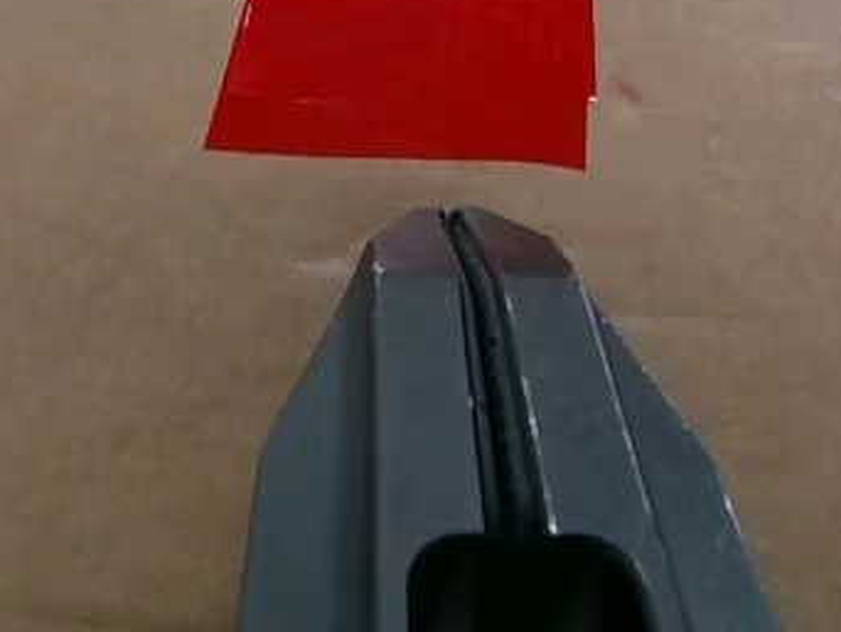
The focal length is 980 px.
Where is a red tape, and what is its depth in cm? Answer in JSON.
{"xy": [372, 55], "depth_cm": 12.0}
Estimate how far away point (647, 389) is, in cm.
6.6
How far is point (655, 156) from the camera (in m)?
0.115
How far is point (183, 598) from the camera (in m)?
0.085
